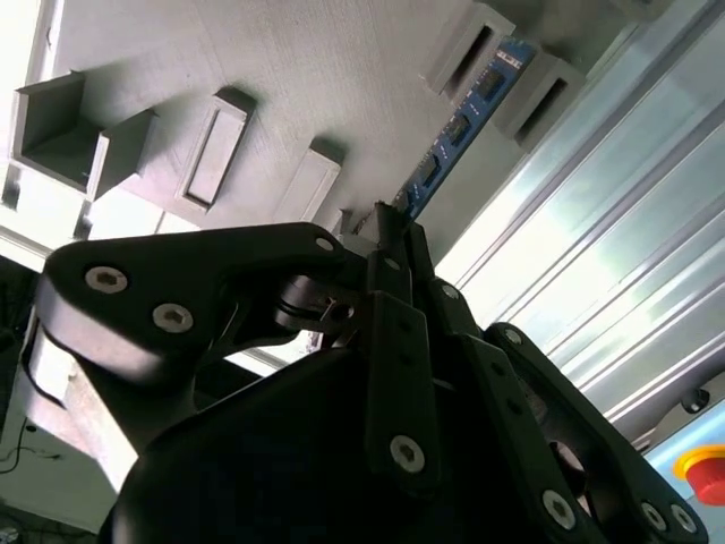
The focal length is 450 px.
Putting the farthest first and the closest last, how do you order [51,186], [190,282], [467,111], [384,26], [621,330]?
1. [621,330]
2. [51,186]
3. [384,26]
4. [467,111]
5. [190,282]

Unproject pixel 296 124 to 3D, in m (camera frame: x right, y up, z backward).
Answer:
(-0.030, 0.067, -0.210)

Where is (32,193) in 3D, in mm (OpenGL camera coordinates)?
(-181, 41, -245)

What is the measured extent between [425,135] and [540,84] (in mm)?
55

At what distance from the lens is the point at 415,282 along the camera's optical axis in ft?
0.43

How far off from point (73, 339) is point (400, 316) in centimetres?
6.1

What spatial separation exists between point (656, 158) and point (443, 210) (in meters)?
0.10

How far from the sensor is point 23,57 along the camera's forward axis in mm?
206

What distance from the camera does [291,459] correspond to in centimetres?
6.5

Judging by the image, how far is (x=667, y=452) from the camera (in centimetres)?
27.0

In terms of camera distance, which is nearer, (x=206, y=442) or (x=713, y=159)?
(x=206, y=442)

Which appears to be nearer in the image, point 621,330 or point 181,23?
point 181,23

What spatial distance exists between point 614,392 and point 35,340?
0.33m

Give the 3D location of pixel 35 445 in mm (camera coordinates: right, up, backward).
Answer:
(-1161, -633, -1582)

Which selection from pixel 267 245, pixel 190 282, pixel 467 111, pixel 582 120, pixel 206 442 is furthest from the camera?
pixel 582 120

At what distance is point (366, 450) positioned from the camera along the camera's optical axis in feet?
0.21

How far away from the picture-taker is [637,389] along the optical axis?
0.974 feet

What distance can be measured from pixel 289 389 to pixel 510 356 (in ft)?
0.22

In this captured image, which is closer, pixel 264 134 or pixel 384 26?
pixel 384 26

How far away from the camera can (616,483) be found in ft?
0.29

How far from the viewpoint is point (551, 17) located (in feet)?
0.59

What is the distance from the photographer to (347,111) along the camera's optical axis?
205mm

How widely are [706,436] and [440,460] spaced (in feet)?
0.90
